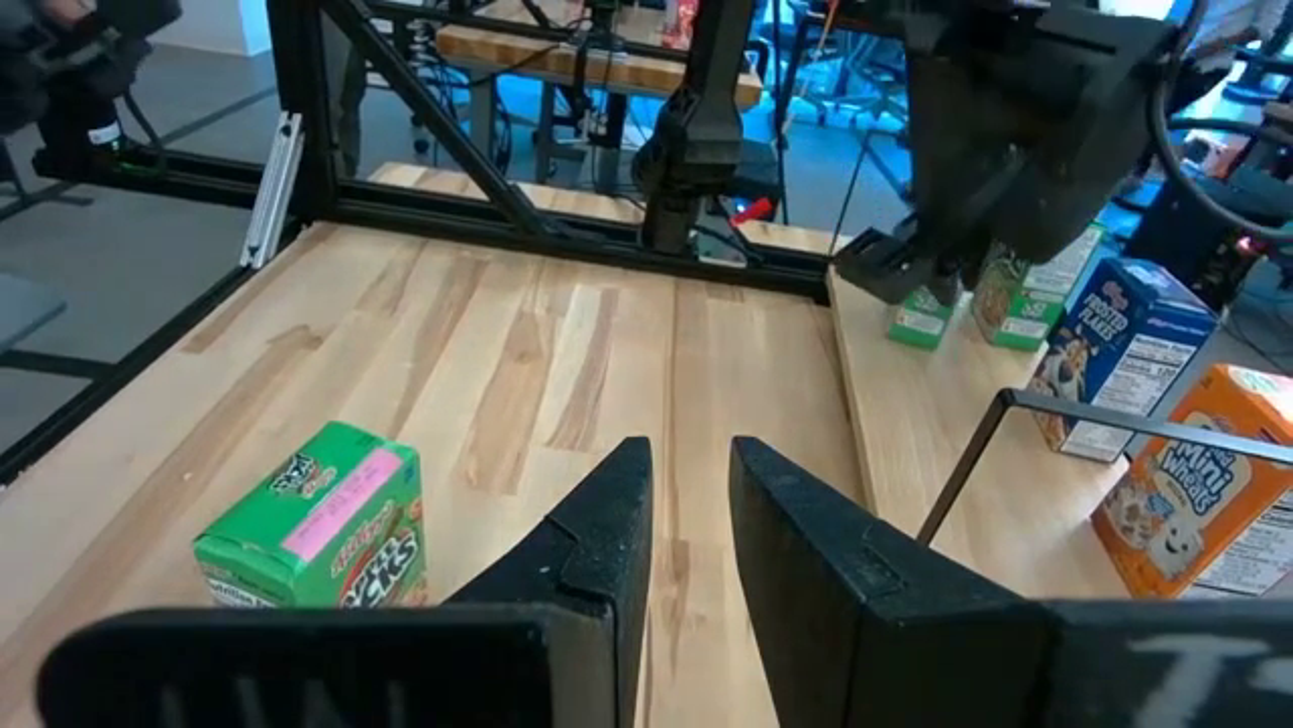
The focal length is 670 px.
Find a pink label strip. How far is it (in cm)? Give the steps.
Pixel: (344, 502)
Opposite edges: (293, 553), (393, 453)
Size in pixels = √((393 - 293)² + (553 - 453)²) = 141 px
True size ≈ 5.3 cm
Distance from the camera = focal length · true size / size in pixels = 670 · 5.3 / 141 = 25.2 cm
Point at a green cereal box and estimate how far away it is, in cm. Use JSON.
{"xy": [316, 544], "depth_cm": 22.5}
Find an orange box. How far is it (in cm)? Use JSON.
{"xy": [1192, 518], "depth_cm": 33.2}
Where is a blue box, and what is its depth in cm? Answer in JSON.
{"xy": [1124, 342], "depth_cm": 41.3}
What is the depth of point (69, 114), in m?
0.637
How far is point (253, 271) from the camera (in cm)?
57.8
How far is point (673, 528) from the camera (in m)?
0.414
